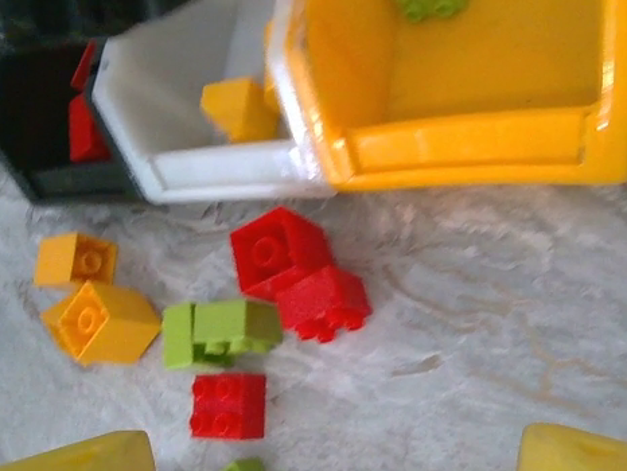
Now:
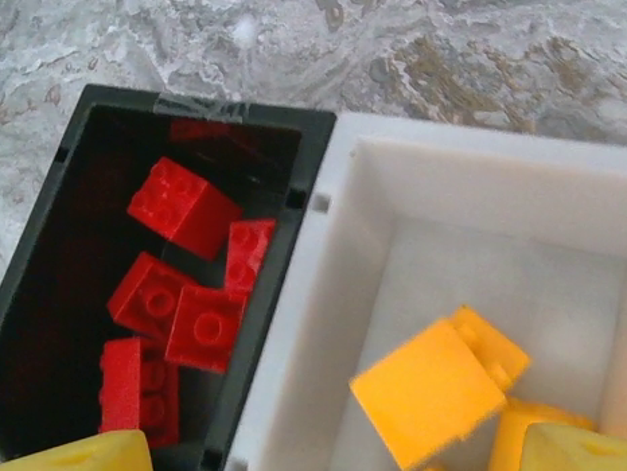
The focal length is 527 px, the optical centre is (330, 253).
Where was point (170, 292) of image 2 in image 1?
hidden
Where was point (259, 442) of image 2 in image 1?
[115, 47]
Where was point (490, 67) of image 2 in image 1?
out of view
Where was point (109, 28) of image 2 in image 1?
out of view
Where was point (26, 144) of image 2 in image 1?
hidden
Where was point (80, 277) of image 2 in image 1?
[46, 59]
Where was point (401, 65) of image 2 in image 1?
out of view
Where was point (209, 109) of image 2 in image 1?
out of view
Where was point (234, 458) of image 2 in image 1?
[103, 61]
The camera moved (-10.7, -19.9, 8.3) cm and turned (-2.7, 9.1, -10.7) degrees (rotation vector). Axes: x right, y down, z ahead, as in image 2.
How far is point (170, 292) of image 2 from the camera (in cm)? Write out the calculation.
In image 1: hidden, so can't triangulate
Depth by eye ≈ 24.9 cm
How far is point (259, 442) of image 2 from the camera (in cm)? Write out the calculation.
In image 1: (115, 47)
Lens distortion: small
Corrected for the turn = (115, 47) rotated by (2.7, -9.1, 10.7) degrees = (54, -48)
Shift in y = -48 - 442 = -490 px
Pixels from centre = -48 - 253 = -301 px
Depth = (focal length × move down - pixels from centre × move ahead) / shift = (527 × (-19.9) - (-301) × 8.3) / (-490) = (-10487.3 - (-2498.3)) / (-490) = -7989 / (-490) = 16.3 cm
